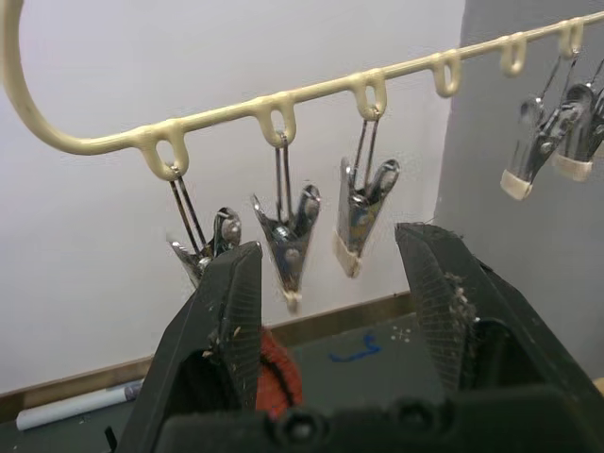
depth of pixel <199, 311>
Reply in plain English.

7.2 cm, roughly.

depth of pixel <198, 360>
Reply in plain English.

6.5 cm, roughly.

depth of pixel <524, 306>
Reply in plain English.

6.7 cm, roughly.

depth of pixel <475, 305>
Reply in plain English.

6.7 cm, roughly.

depth of pixel <208, 384>
Reply in plain English.

6.7 cm, roughly.

depth of pixel <14, 73>
Reply in plain English.

12.1 cm, roughly.

